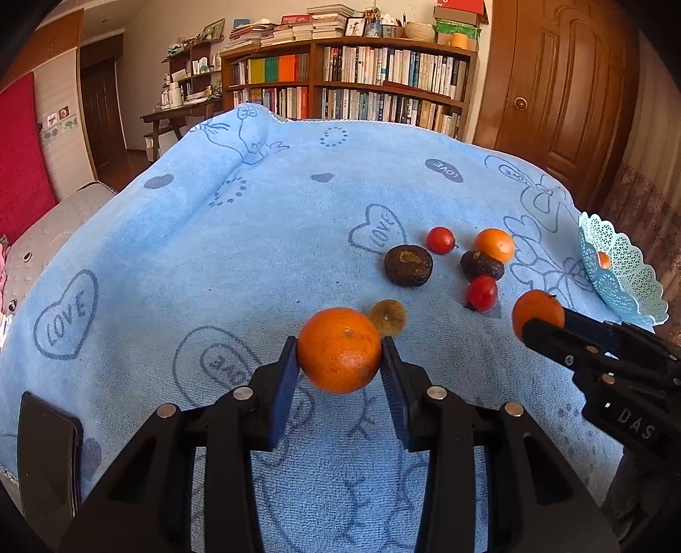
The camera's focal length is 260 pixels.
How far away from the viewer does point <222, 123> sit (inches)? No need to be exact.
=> It's 12 inches away.
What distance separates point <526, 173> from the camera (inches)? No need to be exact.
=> That's 17 inches.
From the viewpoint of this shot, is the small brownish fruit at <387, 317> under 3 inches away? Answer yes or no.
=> No.
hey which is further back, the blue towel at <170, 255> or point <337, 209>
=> That's point <337, 209>.
